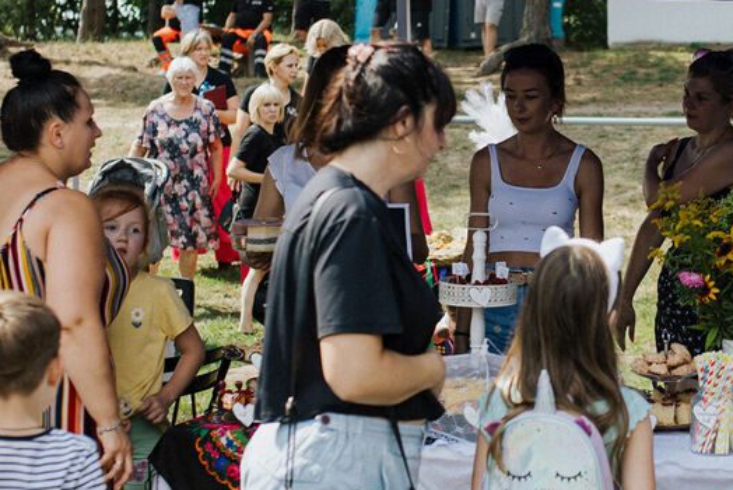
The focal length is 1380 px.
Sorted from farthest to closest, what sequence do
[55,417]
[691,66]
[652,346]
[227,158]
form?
1. [227,158]
2. [652,346]
3. [691,66]
4. [55,417]

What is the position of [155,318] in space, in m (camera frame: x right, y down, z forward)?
(-0.56, 0.20, 3.71)

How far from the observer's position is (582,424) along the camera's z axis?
242cm

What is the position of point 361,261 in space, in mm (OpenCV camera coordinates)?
(-7, 25, 2172)

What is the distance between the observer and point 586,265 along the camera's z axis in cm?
239

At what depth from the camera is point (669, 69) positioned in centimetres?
1527

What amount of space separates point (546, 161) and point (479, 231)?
29.2 inches

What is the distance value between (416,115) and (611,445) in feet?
2.32

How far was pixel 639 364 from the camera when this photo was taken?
329cm

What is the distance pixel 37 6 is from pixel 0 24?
0.87 metres

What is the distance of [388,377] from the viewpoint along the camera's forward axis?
2.20 m

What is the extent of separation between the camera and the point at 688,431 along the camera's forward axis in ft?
10.5

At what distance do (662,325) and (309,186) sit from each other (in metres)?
2.34

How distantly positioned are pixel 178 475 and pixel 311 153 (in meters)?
0.97

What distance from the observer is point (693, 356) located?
3.85 meters

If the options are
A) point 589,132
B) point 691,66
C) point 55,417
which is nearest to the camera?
point 55,417

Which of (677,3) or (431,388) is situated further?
(677,3)

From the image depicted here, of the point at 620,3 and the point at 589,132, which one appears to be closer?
the point at 589,132

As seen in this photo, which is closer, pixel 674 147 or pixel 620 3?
pixel 674 147

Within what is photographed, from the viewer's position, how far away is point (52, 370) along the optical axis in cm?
233

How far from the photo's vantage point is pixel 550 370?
96.4 inches

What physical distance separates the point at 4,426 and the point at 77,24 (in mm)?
23005

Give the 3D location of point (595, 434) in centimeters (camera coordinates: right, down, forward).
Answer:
(41, 34, 242)
